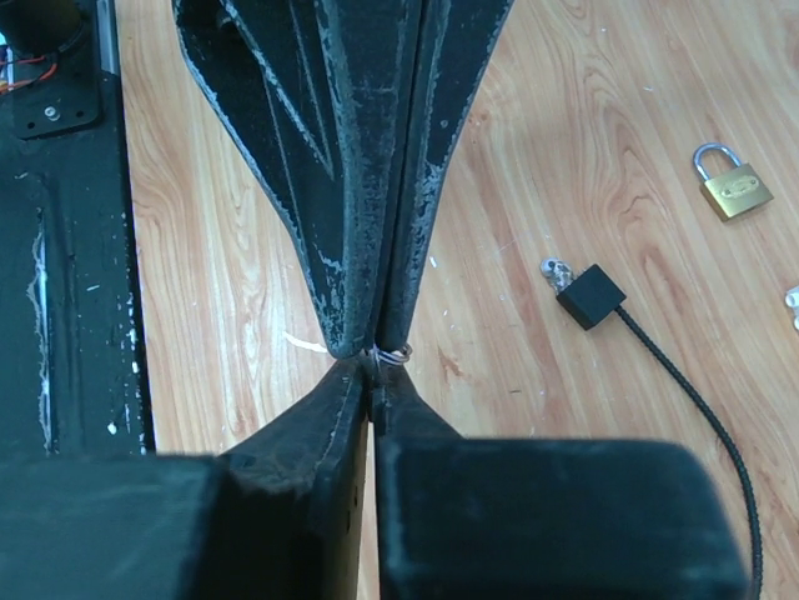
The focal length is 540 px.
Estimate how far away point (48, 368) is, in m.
0.37
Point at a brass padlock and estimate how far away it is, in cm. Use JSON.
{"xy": [735, 193], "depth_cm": 37.2}
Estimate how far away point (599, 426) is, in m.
0.34
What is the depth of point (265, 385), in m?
0.36
